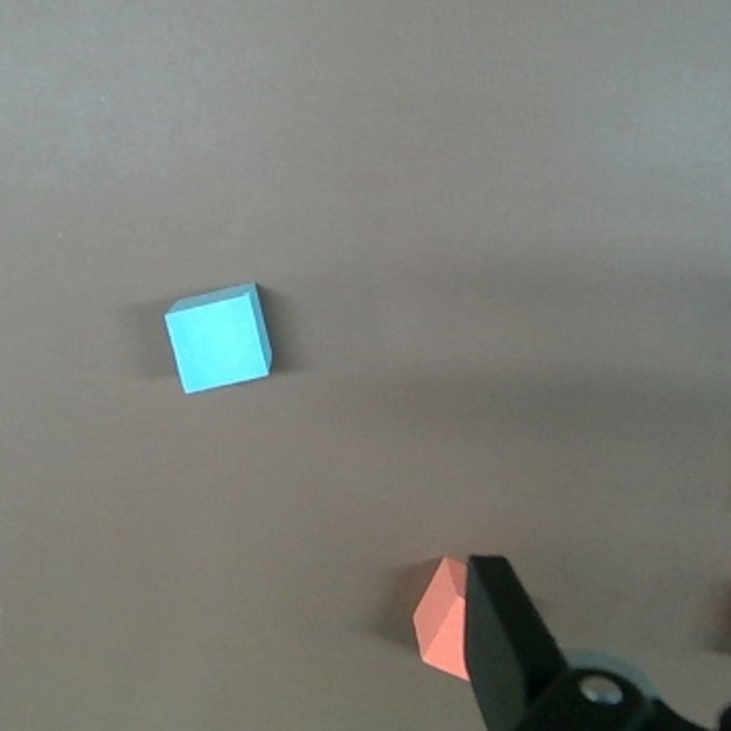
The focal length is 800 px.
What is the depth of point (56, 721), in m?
0.68
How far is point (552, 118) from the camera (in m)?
0.58
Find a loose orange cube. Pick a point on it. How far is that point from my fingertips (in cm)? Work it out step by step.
Where the fingertips would meet: pixel (232, 596), depth ≈ 16.4 cm
Loose orange cube: pixel (443, 614), depth ≈ 59.0 cm
Forward = object depth - fingertip depth = 59.0 - 16.4 = 42.6 cm
Right of the fingertips ≈ 13.0 cm
Down from the fingertips ≈ 17.5 cm
Straight-line distance = √(forward² + right² + down²) = √(42.6² + 13.0² + 17.5²) = 47.9 cm
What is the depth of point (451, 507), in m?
0.63
